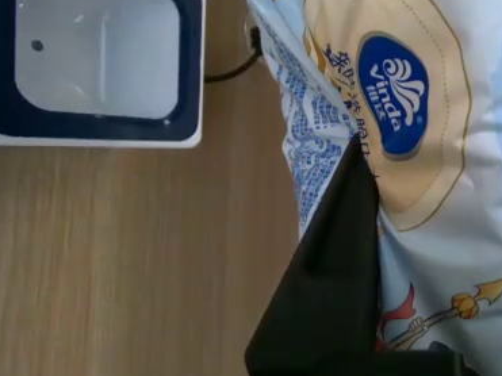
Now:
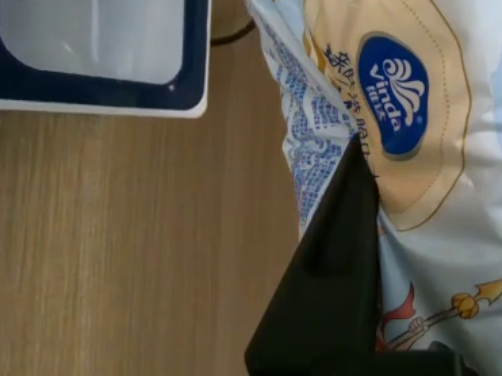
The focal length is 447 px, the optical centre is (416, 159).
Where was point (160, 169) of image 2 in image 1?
[167, 196]
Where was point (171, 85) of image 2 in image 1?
[167, 119]
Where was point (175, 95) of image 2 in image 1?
[173, 128]
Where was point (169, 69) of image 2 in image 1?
[167, 105]
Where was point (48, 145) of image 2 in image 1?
[64, 176]
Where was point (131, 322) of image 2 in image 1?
[140, 339]
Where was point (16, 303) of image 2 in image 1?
[35, 319]
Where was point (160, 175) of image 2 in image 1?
[167, 201]
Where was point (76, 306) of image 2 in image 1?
[88, 322]
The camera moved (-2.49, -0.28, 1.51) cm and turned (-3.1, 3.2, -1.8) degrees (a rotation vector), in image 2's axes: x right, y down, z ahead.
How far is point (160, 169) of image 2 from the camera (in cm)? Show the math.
Match in image 1: (167, 196)
Lens distortion: small
Without the rotation = (167, 196) rotated by (3.1, -3.2, 1.8) degrees = (133, 164)
Disparity in x = 133 − 160 = -27 px
Pixels from centre = 133 − 416 = -283 px
Depth = (focal length × move right − pixels from centre × move ahead) / disparity = (447 × (-2.49) − (-283) × 1.51) / (-27) = (-1113.03 − (-427.33)) / (-27) = -685.7 / (-27) = 25.4 cm
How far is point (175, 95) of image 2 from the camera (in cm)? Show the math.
Match in image 1: (173, 128)
Lens distortion: small
Without the rotation = (173, 128) rotated by (3.1, -3.2, 1.8) degrees = (140, 94)
Disparity in x = 140 − 175 = -35 px
Pixels from centre = 140 − 416 = -276 px
Depth = (focal length × move right − pixels from centre × move ahead) / disparity = (447 × (-2.49) − (-276) × 1.51) / (-35) = (-1113.03 − (-416.76)) / (-35) = -696.27 / (-35) = 19.9 cm
